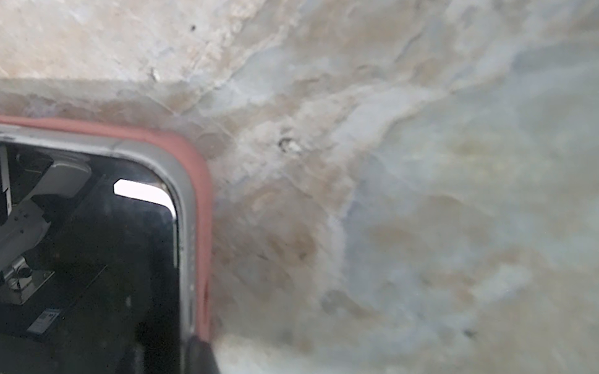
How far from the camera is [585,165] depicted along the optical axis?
0.093m

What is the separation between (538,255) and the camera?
9.9cm

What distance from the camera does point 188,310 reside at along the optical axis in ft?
0.298

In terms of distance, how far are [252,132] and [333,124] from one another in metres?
0.017

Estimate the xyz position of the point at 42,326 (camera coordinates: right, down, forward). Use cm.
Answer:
(-6.6, 3.5, 10.0)

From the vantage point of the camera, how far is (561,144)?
0.092 meters

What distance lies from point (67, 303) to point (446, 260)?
0.281 ft

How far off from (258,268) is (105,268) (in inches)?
1.42

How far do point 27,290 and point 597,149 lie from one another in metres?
0.123

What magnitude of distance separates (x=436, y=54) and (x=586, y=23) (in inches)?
0.84

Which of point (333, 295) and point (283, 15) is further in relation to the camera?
point (333, 295)

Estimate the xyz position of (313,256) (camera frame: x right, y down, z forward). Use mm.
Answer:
(2, 14, 102)

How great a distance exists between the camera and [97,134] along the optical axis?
85 mm

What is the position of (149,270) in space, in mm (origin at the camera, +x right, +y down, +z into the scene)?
(-33, 17, 88)

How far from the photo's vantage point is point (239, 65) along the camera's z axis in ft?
0.286

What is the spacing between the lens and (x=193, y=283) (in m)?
0.090

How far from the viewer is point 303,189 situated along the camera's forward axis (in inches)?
3.80

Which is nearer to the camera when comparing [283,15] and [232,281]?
[283,15]

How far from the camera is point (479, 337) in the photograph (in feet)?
0.349
